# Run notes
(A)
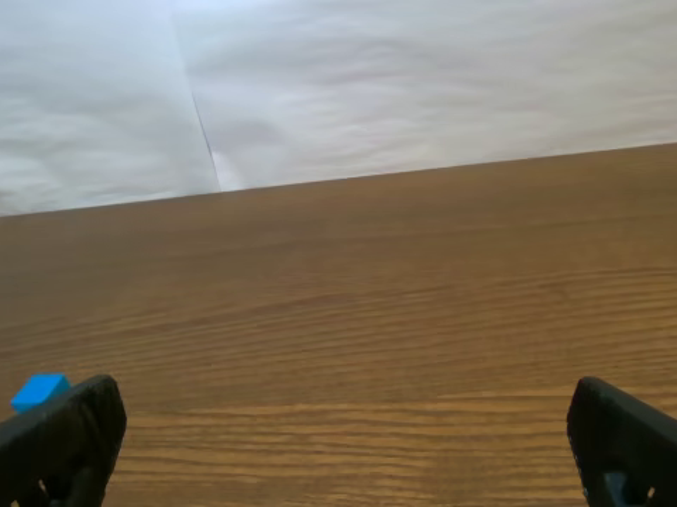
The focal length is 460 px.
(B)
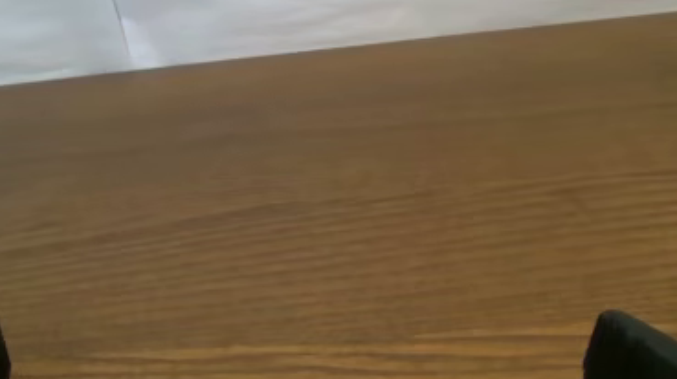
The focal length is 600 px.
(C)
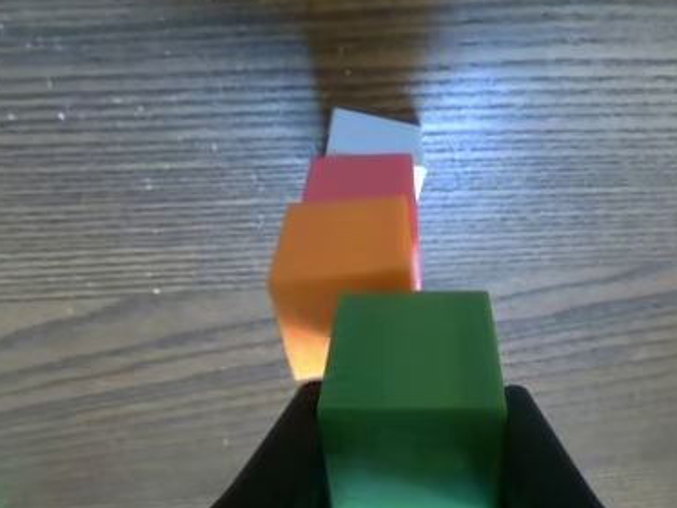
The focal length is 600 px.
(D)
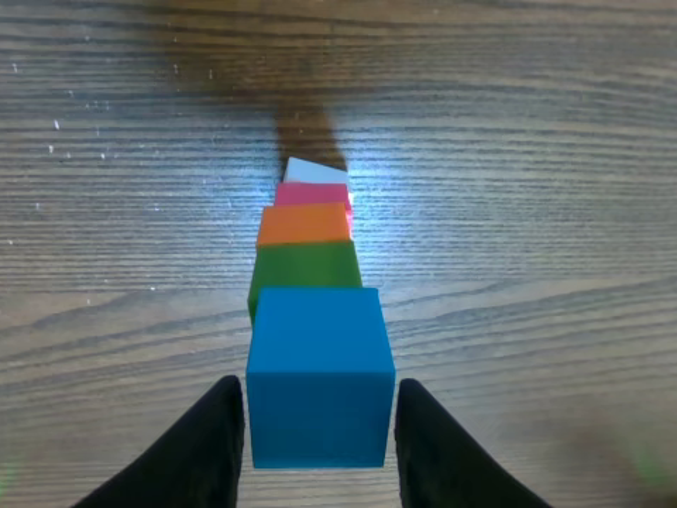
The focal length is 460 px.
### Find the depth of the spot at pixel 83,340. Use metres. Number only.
0.226

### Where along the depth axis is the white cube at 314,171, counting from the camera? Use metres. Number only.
0.191

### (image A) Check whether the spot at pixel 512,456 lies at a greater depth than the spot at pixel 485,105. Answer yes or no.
No

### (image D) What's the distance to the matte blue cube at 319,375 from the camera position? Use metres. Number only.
0.079

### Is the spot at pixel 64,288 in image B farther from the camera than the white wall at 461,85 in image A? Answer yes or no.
No

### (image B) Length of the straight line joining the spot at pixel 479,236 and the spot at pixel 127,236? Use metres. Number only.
0.233

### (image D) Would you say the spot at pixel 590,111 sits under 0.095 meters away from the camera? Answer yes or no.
No

